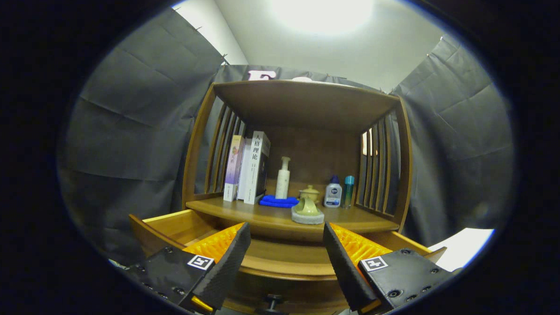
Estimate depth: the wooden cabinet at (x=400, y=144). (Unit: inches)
12.3
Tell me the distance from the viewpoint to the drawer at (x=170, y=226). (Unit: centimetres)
23.6
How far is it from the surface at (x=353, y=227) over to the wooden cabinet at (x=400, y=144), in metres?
0.271
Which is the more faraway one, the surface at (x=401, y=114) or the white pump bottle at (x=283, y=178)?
white pump bottle at (x=283, y=178)
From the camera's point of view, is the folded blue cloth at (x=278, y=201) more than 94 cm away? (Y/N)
N
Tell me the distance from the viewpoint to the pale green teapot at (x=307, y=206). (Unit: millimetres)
328
